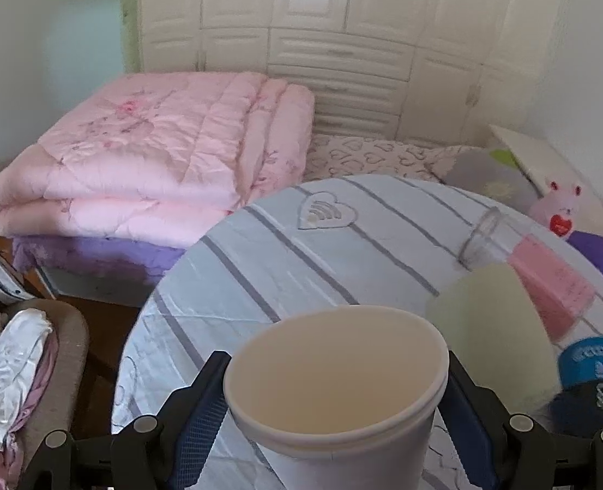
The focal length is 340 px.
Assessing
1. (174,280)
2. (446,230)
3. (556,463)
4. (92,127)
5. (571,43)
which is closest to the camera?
(556,463)

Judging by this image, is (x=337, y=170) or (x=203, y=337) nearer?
(x=203, y=337)

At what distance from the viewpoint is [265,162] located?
88.5cm

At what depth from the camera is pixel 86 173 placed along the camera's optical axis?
2.245 feet

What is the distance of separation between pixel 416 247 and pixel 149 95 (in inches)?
45.48

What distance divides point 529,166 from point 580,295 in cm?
119.5

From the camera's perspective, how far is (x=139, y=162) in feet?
2.31

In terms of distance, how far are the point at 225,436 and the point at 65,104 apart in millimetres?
2852

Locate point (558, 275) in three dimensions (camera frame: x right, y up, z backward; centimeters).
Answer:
(21.6, -2.2, -22.3)

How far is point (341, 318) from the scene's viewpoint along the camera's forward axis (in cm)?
12.2

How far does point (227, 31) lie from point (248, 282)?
5.814 feet

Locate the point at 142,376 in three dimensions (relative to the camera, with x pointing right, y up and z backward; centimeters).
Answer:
(-11.4, -9.0, -20.5)

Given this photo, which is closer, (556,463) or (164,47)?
(556,463)

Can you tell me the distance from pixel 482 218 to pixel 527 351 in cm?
14.3

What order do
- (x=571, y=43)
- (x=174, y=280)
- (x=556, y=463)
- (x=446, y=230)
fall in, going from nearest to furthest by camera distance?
(x=556, y=463)
(x=174, y=280)
(x=446, y=230)
(x=571, y=43)

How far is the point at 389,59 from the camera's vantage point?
157.0cm

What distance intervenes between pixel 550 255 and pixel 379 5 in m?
1.70

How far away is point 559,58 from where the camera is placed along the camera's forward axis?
3.967 ft

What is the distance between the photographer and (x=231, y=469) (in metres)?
0.16

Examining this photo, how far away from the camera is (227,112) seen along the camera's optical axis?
0.97 metres

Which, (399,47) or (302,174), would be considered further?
(399,47)

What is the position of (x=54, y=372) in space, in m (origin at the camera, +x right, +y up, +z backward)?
(-0.450, -0.214, -0.451)

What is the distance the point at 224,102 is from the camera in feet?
3.36
